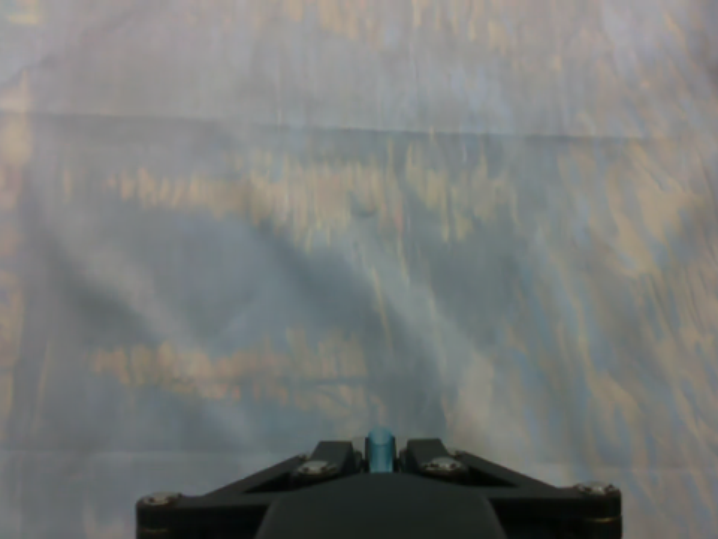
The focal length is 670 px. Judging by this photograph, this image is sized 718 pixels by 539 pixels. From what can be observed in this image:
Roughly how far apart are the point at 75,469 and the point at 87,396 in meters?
0.042

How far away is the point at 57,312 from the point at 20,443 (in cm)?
7.9

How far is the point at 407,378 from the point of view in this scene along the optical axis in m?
0.413

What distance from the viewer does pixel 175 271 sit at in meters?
0.418

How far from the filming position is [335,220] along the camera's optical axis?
42.2cm

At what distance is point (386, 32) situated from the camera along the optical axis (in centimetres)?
43.4

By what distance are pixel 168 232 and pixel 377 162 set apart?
136 millimetres

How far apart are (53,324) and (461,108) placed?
0.927ft

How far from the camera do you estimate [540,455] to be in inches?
16.12

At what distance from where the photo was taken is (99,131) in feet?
1.396

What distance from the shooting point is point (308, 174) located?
425 mm

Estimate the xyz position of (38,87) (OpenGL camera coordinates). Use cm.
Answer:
(-19.7, 11.2, -42.7)

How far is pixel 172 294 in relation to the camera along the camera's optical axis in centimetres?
41.7

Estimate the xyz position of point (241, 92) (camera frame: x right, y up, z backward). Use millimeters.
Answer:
(-74, 112, -429)

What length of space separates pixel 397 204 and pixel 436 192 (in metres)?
0.026

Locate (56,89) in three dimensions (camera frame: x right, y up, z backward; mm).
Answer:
(-186, 111, -427)

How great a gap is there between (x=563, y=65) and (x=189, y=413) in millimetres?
321

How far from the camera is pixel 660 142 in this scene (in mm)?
429
